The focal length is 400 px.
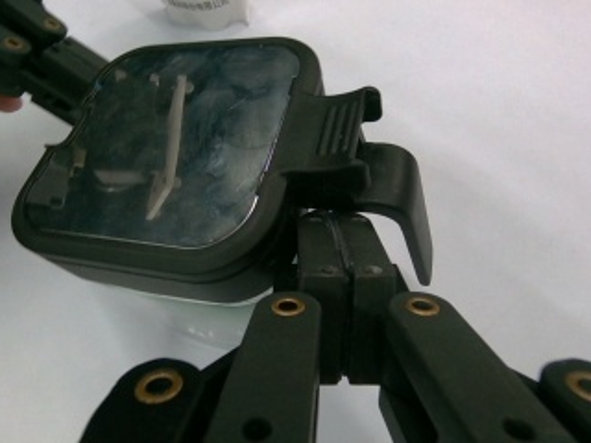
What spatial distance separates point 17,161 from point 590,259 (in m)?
0.307

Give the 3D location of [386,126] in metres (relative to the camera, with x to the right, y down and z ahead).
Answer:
(0.046, -0.048, 0.200)

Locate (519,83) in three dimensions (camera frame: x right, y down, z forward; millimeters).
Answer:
(111, -68, 196)

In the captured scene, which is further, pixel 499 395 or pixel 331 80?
pixel 331 80

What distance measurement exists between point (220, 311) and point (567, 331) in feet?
0.423

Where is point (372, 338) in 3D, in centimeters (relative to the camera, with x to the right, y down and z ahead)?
(1.5, 2.2, 7.6)

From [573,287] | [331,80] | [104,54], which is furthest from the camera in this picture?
[104,54]

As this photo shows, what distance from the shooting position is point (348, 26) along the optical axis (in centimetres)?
24.9

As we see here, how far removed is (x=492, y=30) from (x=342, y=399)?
0.681 ft

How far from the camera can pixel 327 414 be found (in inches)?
5.48

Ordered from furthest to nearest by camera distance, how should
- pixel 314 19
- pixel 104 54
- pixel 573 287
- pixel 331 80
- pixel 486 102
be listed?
pixel 104 54, pixel 314 19, pixel 331 80, pixel 486 102, pixel 573 287

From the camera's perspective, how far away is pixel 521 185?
6.60 inches

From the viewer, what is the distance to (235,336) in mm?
162

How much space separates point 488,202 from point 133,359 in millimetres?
162

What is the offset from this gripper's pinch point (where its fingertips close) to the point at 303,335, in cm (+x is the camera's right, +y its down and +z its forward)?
(-0.8, 1.1, -5.0)

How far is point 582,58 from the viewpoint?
19.6 cm

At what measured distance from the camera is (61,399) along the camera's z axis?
164 mm

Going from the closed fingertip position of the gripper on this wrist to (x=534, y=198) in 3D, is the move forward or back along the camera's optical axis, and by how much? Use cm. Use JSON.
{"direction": "forward", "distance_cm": 5.1}

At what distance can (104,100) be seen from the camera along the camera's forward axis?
0.129 meters

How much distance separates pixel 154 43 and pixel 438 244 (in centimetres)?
24.6

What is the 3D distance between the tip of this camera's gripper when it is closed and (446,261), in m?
0.068

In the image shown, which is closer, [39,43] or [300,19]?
[39,43]

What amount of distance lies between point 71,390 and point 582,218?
217mm

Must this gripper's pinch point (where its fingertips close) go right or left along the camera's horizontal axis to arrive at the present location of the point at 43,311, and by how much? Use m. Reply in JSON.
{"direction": "left", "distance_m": 0.128}

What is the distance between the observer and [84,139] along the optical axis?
12.2 centimetres

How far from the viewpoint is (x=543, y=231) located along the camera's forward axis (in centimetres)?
15.5

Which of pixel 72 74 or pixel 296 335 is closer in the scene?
pixel 296 335
